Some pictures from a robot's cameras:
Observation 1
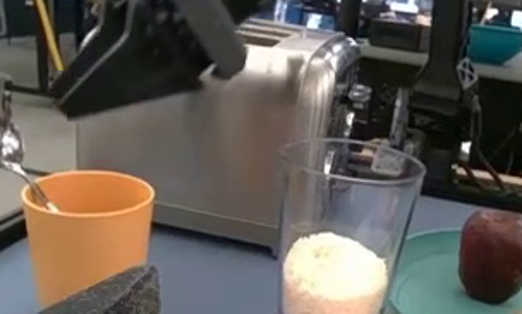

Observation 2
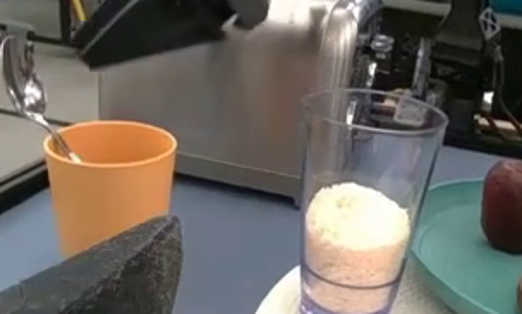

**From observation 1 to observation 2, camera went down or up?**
down

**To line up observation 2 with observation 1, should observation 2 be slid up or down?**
down

